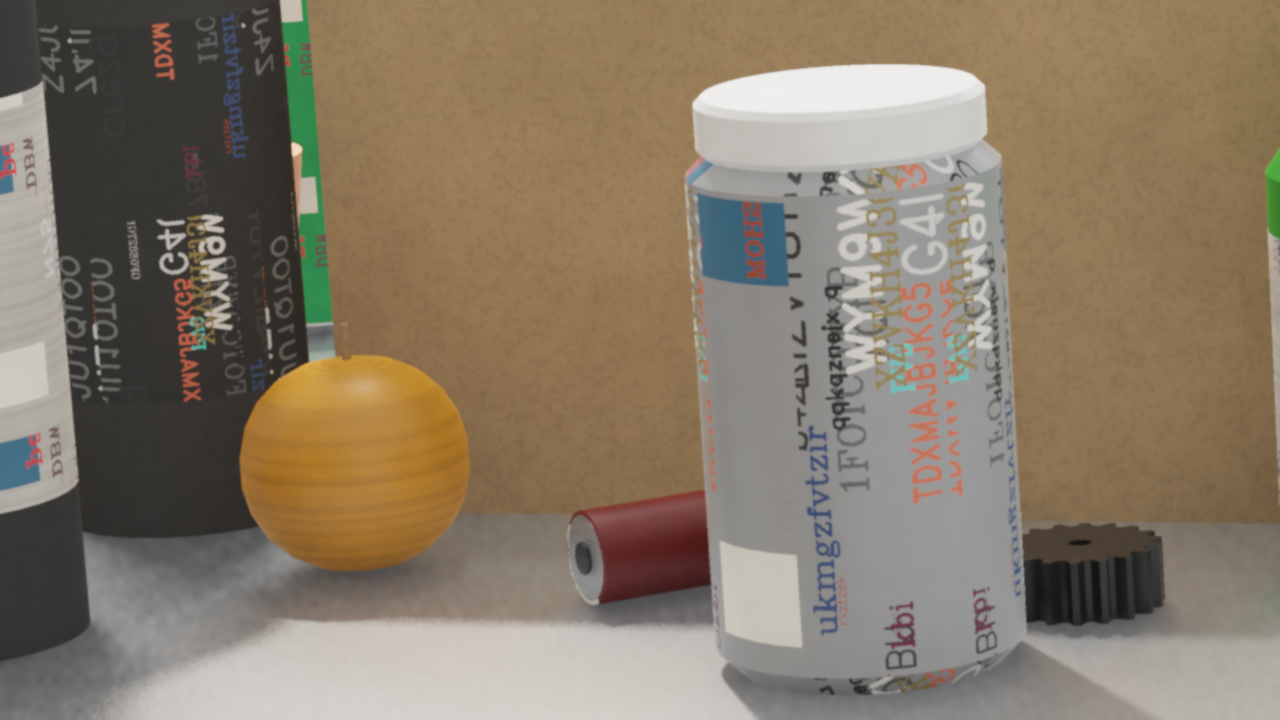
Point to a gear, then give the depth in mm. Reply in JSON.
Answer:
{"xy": [1091, 573], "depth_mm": 1452}

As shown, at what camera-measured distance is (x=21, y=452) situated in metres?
1.486

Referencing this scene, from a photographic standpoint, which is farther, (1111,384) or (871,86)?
(1111,384)

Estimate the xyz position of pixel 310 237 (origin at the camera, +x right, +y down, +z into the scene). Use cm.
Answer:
(-11.1, -4.1, 187.9)

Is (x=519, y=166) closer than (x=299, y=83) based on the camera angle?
Yes

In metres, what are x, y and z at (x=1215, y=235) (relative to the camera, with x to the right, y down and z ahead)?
(0.158, -0.034, 1.532)

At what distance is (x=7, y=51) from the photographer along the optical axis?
1470 mm

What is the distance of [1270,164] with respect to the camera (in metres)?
1.470

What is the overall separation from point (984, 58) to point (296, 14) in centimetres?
38.5

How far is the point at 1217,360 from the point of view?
1540mm

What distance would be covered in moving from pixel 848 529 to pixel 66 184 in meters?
0.321

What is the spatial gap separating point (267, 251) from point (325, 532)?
4.42 inches

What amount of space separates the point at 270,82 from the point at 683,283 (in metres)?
0.135

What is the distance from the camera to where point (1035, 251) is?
5.084 ft

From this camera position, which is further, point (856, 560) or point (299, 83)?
point (299, 83)

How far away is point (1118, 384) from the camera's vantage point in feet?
5.087

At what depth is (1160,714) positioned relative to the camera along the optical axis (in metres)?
1.365

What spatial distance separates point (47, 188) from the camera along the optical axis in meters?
1.492
